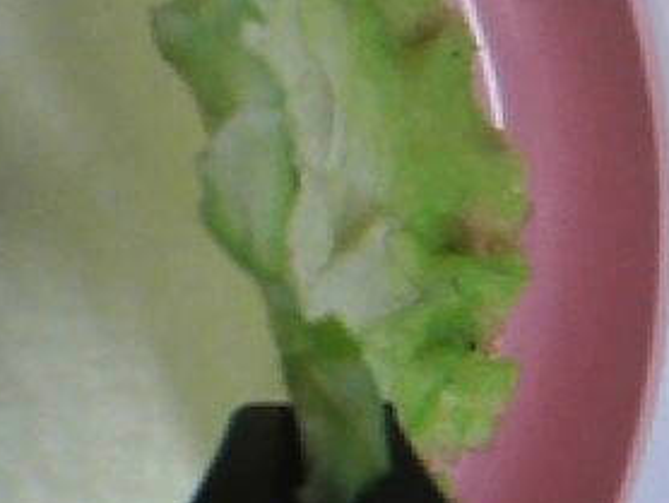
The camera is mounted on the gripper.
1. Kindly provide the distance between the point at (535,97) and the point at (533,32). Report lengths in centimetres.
1.2
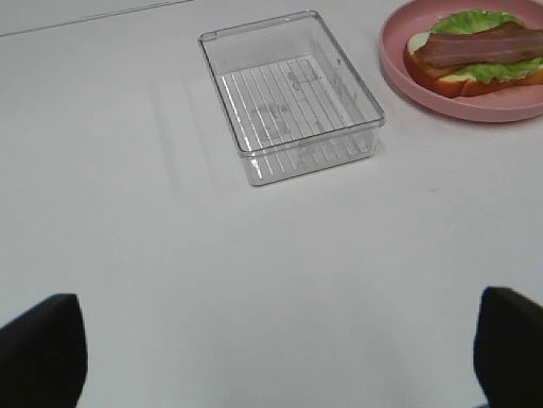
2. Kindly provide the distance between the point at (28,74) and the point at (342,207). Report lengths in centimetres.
39.5
